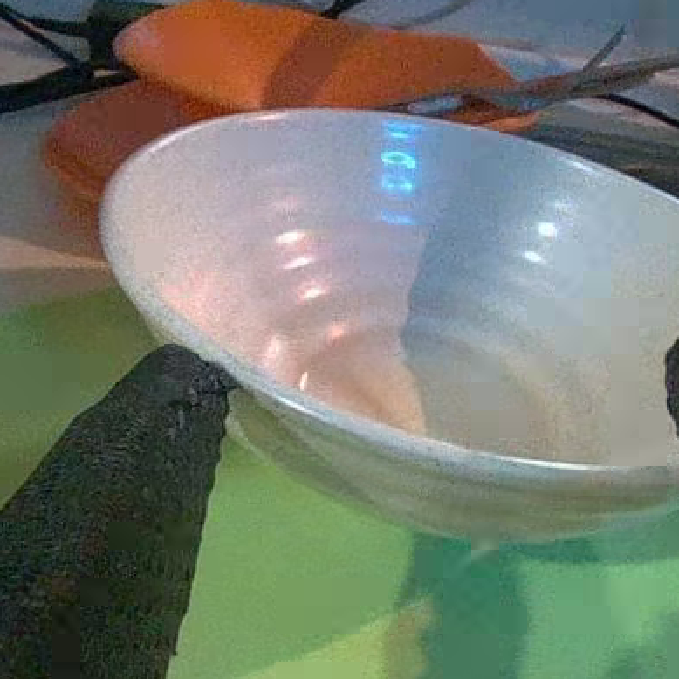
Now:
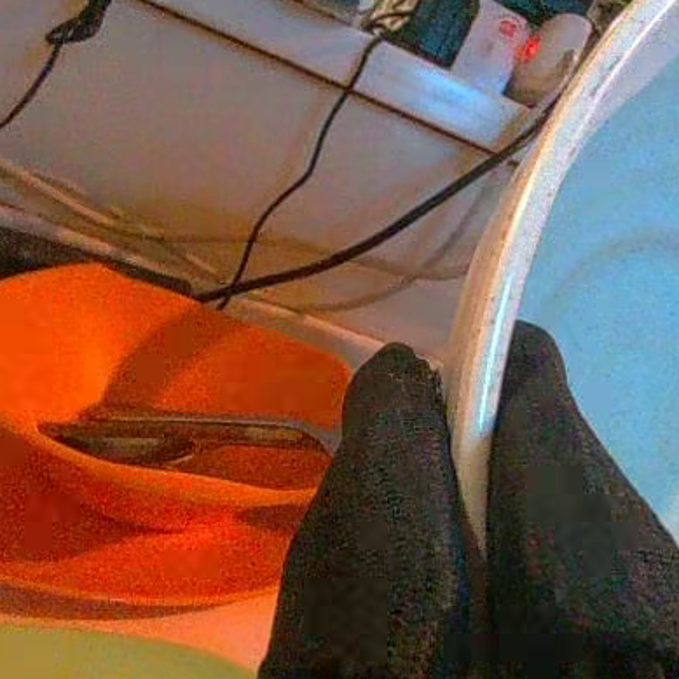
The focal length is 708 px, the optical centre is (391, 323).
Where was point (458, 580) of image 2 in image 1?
on the gripper
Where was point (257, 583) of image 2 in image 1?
hidden
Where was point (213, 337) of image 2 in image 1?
[342, 47]
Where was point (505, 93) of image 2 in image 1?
out of view
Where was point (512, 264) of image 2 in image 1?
moved
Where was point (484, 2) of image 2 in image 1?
out of view
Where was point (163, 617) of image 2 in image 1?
hidden
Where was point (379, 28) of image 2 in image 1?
out of view
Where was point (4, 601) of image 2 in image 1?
hidden
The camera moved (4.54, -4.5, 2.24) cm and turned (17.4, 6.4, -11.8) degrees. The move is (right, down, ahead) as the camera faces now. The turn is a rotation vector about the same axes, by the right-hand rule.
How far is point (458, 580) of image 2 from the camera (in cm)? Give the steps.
In image 1: it moves with the camera, so can't triangulate
Depth ≈ 5.9 cm
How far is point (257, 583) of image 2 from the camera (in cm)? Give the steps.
In image 1: hidden, so can't triangulate
Depth ≈ 28.1 cm
